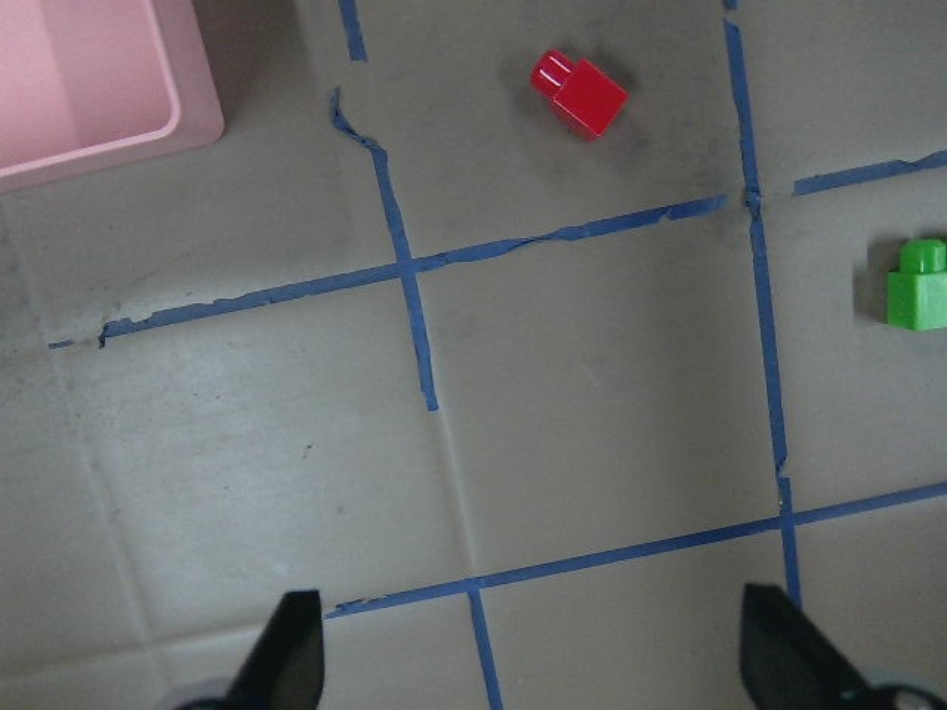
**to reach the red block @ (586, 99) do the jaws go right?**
Yes.

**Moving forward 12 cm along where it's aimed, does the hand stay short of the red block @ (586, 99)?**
Yes.

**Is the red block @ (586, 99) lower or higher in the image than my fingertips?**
Higher.

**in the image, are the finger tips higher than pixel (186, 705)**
Yes.

